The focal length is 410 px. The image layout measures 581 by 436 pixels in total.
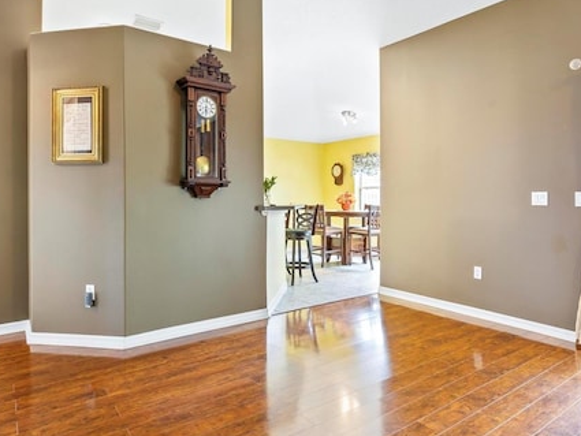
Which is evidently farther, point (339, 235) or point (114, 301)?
point (339, 235)

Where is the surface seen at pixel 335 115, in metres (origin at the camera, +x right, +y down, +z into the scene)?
(0.84, -1.95, 7.64)

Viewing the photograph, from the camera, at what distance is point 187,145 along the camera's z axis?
9.82 feet

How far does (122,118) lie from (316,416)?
2.27 m

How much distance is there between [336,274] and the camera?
18.9ft

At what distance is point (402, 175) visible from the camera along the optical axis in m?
4.41

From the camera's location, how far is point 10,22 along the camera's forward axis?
304cm

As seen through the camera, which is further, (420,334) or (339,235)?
(339,235)

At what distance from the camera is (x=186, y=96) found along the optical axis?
2.98m

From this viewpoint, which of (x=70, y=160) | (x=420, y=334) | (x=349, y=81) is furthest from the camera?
(x=349, y=81)

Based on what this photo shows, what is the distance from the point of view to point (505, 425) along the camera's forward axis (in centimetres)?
203

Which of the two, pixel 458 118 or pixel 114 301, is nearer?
pixel 114 301

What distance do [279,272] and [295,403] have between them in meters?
2.34

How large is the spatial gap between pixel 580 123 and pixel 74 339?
4.05 m

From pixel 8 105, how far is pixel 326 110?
5.21 metres

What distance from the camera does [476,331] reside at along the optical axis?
11.3 ft

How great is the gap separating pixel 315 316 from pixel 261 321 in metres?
0.51

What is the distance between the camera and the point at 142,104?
287cm

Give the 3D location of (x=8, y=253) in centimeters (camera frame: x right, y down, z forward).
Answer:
(-225, 28, 312)

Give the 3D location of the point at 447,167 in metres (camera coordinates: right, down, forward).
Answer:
(1.51, -0.50, 4.01)

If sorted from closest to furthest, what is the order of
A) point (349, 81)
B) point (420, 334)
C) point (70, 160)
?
1. point (70, 160)
2. point (420, 334)
3. point (349, 81)

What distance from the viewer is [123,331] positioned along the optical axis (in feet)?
9.43

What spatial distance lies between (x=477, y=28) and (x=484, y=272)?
221 centimetres
